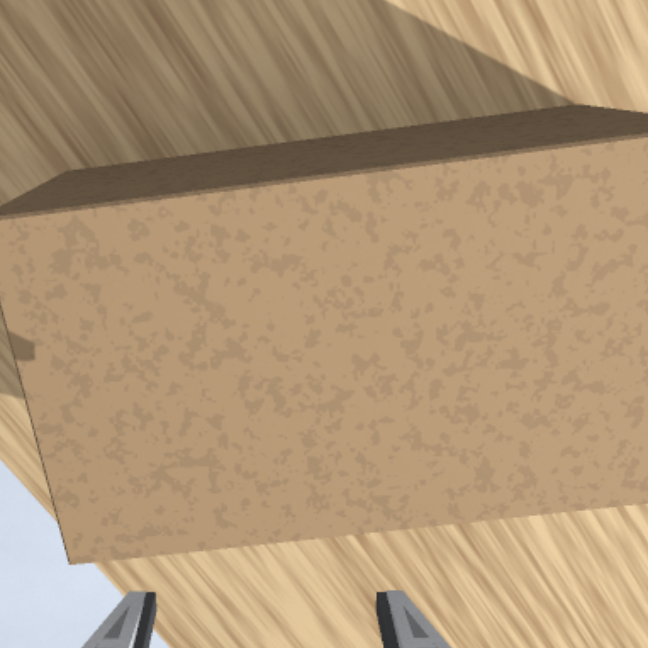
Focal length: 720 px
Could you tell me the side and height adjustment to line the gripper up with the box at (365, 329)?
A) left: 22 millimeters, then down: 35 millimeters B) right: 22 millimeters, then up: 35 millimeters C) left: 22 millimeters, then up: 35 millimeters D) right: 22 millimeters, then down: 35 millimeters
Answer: B
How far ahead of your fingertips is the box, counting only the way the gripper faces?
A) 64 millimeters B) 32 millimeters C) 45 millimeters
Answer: C
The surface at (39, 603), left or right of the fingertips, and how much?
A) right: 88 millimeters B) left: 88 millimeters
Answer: B
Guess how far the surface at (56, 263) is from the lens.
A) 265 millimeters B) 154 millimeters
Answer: B
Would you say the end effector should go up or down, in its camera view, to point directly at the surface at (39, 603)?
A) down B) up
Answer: A
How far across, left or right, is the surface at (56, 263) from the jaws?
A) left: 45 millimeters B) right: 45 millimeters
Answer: A
